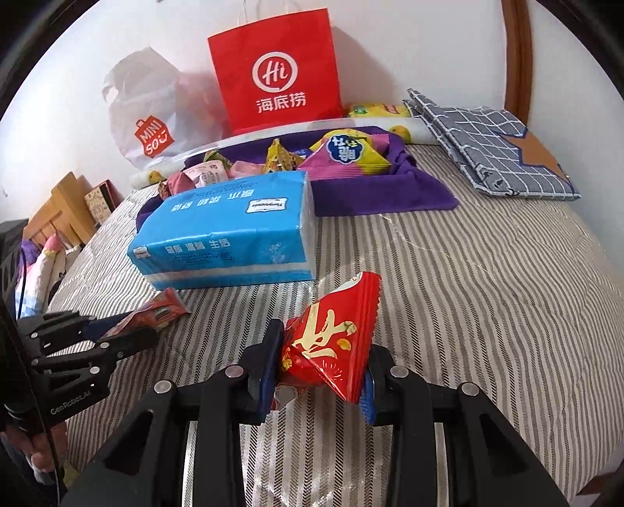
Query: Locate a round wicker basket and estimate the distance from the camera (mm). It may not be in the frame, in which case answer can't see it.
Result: can't see it
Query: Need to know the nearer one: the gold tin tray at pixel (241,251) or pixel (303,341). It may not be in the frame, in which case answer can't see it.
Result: can't see it
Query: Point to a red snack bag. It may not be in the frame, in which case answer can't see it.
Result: (331,339)
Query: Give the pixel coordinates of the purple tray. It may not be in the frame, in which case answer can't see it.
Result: (373,195)
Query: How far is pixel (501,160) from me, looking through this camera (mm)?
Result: 255 millimetres
